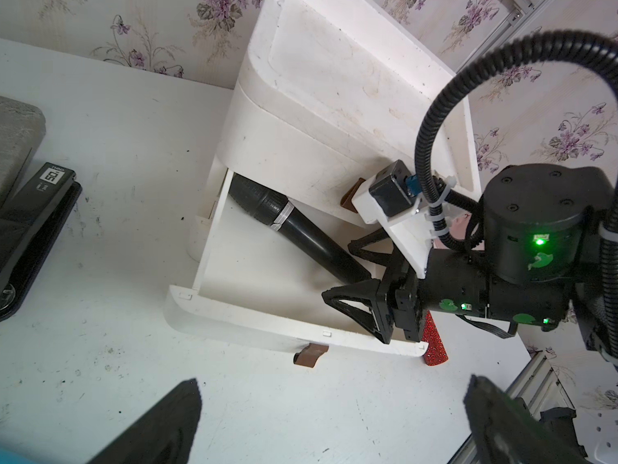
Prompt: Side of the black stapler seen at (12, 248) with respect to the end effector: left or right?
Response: I'd say left.

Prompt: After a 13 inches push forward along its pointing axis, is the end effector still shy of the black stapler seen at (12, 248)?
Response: Nope

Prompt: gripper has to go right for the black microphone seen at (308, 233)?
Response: Nope

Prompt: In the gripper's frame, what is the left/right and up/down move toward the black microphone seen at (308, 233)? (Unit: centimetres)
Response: Shift 3.1 centimetres left and 5.3 centimetres down.

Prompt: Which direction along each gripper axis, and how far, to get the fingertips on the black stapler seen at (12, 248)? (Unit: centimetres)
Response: Go 27.3 centimetres left, 2.6 centimetres down and 14.1 centimetres forward.

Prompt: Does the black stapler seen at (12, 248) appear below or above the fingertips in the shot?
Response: In the shot, the black stapler seen at (12, 248) is above the fingertips.

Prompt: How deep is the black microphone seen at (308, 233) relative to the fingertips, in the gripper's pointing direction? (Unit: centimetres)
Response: It's 22.3 centimetres.

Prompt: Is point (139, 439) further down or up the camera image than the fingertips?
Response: In the camera image, point (139, 439) appears further down.

